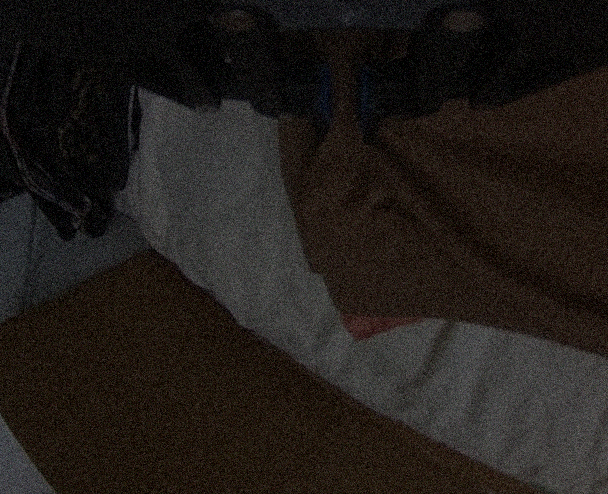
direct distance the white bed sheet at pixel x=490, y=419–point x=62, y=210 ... 0.318 meters
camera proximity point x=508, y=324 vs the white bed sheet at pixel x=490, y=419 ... point x=508, y=324
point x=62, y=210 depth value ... 0.238 meters
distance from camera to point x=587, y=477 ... 0.161 meters
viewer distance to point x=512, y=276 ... 0.125 meters
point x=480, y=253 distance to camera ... 0.129 meters
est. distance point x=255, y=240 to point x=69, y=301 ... 0.167 meters
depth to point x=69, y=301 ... 0.259 meters
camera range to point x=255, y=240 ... 0.229 meters
